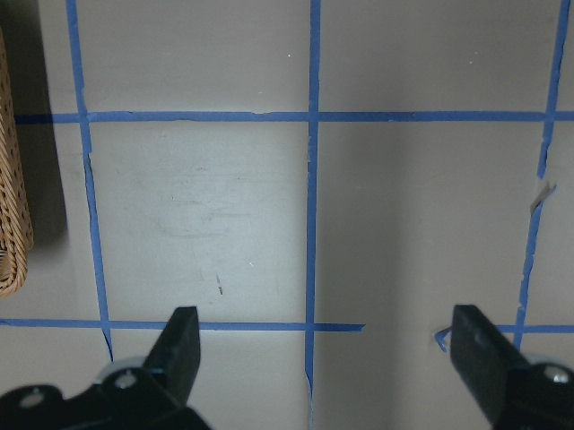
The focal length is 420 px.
The gap between the jaw tips and the basket at (16, 241) is about 36.9 centimetres.
